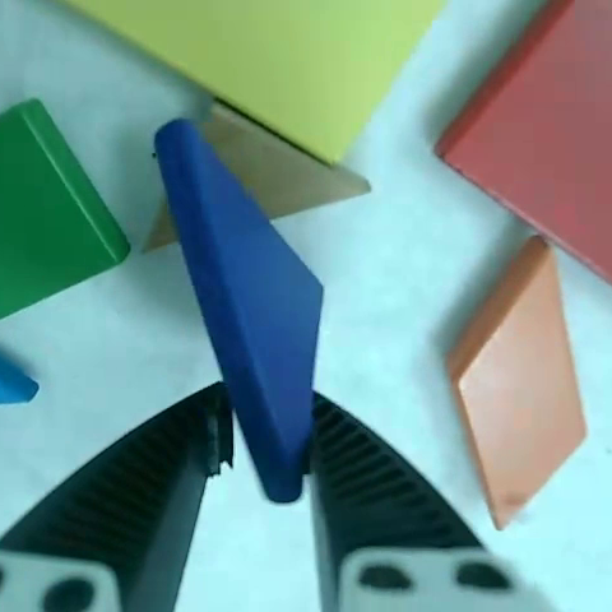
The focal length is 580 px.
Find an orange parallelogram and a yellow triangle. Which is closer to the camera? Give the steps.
Orange parallelogram: pixel (517, 375), depth ≈ 12.7 cm
Yellow triangle: pixel (274, 52), depth ≈ 10.4 cm
Compare the depths: 10.4 < 12.7
Closer to the camera: yellow triangle
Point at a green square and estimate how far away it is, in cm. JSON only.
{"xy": [8, 211], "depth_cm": 11.6}
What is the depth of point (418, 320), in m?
0.133
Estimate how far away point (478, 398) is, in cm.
12.9
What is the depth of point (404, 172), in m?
0.118
